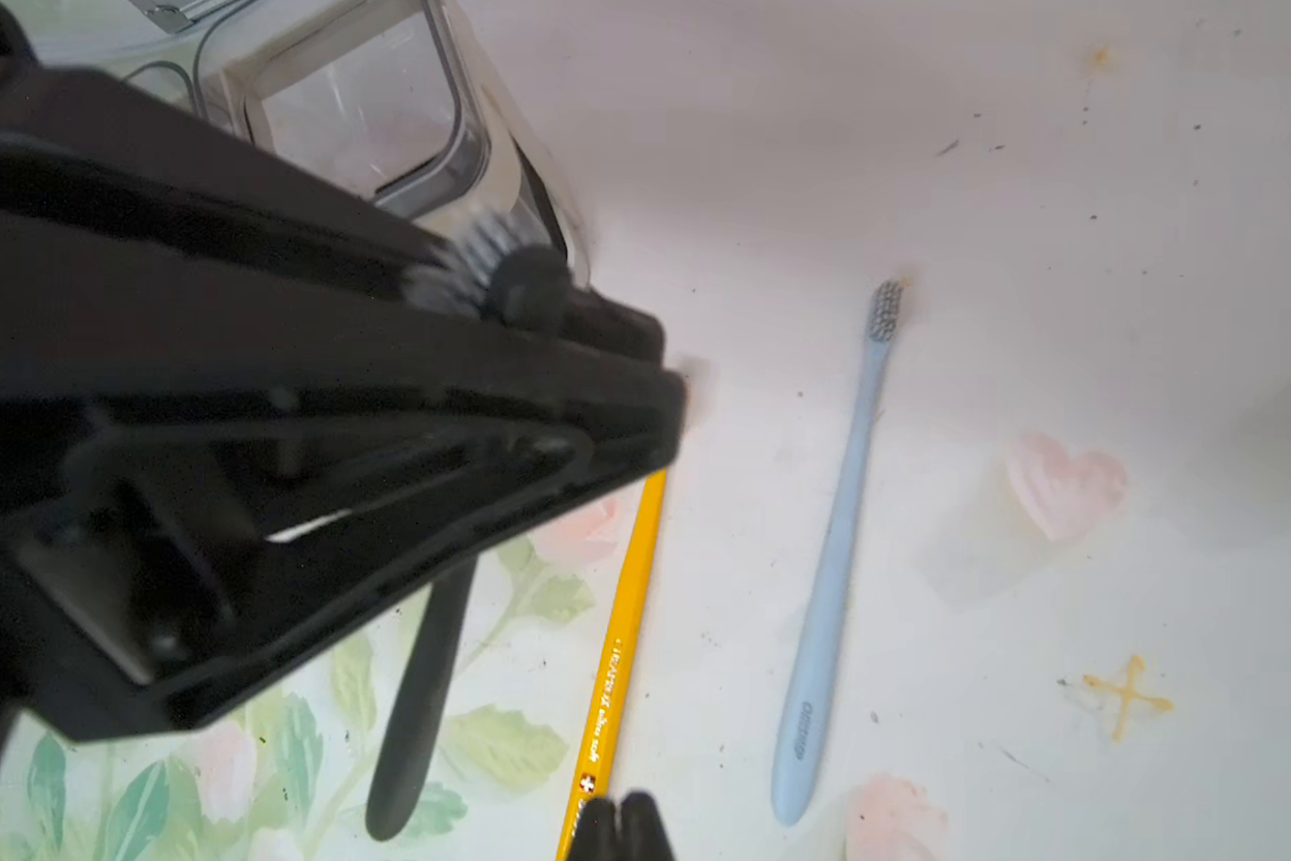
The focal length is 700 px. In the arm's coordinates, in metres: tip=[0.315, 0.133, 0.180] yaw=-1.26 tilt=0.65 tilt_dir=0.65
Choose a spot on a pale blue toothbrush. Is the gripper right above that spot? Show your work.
Pale blue toothbrush: pixel (809, 699)
Spot straight below the gripper: (731, 639)
Offset right in the picture ≈ 0.029 m
Offset up in the picture ≈ -0.019 m
Picture right, in the arm's axes = (cos(yaw), sin(yaw)) = (cos(-1.26), sin(-1.26)) = (0.306, -0.952)
Picture up, in the arm's axes = (-sin(yaw), cos(yaw)) = (0.952, 0.306)
Move = offset right · picture right + offset up · picture up = 0.029 · (0.306, -0.952) + (-0.019) · (0.952, 0.306) = (-0.009, -0.033) m
Goal = tip + move = (0.315, 0.133) + (-0.009, -0.033) = (0.306, 0.100) m
Length of the move = √((-0.009)² + (-0.033)²) = 0.034 m
Lined up (within 0.02 m)? 0.034 ≥ 0.02, so no
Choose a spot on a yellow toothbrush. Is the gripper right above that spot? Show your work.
Yellow toothbrush: pixel (629, 603)
Spot straight below the gripper: (731, 639)
Offset right in the picture ≈ -0.037 m
Offset up in the picture ≈ 0.011 m
Picture right, in the arm's axes = (cos(yaw), sin(yaw)) = (cos(-1.26), sin(-1.26)) = (0.306, -0.952)
Picture up, in the arm's axes = (-sin(yaw), cos(yaw)) = (0.952, 0.306)
Move = offset right · picture right + offset up · picture up = -0.037 · (0.306, -0.952) + 0.011 · (0.952, 0.306) = (-0.001, 0.039) m
Goal = tip + move = (0.315, 0.133) + (-0.001, 0.039) = (0.314, 0.172) m
Length of the move = √((-0.001)² + 0.039²) = 0.039 m
Lined up (within 0.02 m)? 0.039 ≥ 0.02, so no
